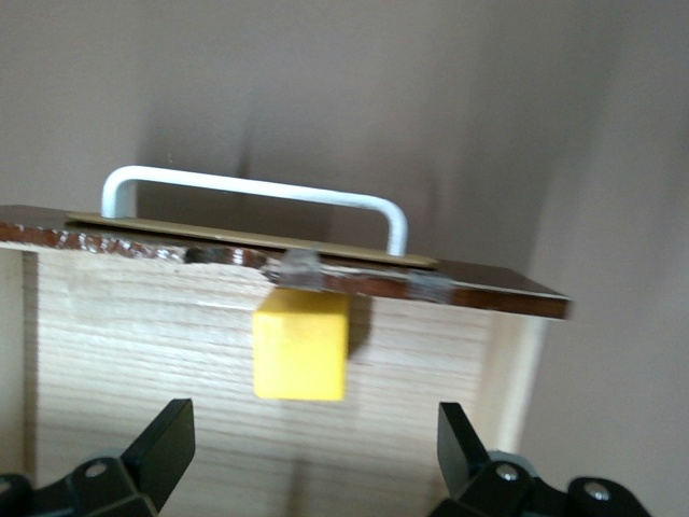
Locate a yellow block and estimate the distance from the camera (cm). column 300, row 357, 22.0 cm
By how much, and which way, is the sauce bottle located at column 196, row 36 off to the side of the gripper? I don't see any sauce bottle in this image.
